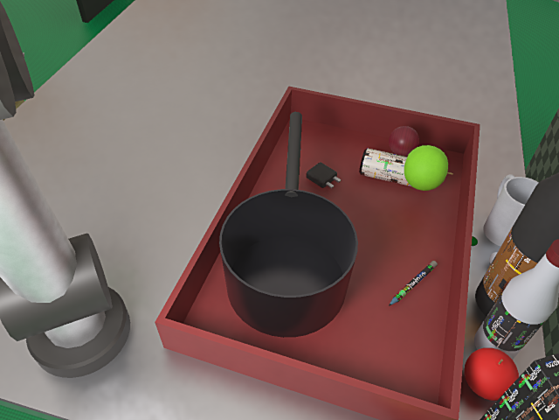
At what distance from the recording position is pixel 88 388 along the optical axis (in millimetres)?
658

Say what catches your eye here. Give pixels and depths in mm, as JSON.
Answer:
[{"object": "charger", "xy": [322, 175], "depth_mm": 920}, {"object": "pen", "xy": [413, 283], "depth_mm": 767}, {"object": "pot", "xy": [287, 255], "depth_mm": 809}, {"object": "ball", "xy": [403, 140], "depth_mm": 890}]

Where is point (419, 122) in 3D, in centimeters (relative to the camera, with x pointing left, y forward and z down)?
(-28.8, 97.9, -18.0)

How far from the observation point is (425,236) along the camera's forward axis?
0.846 meters

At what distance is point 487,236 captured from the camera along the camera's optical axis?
0.848 metres

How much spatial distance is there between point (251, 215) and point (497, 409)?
431 mm

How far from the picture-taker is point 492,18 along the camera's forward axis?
142.2 centimetres

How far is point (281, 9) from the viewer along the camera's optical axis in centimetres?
144.2

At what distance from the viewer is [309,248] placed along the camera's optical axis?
2.684ft

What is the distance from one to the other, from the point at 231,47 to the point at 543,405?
3.589 ft

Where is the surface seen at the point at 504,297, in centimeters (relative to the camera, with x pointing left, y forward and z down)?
(-29.3, 62.3, 11.4)

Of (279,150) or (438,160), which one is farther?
(279,150)

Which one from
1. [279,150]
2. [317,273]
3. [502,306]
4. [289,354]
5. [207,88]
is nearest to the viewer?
[502,306]

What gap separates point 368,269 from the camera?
31.36 inches

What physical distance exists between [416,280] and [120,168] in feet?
1.977

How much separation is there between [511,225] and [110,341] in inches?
25.82

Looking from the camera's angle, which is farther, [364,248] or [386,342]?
[364,248]

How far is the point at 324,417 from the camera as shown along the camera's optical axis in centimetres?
63.6
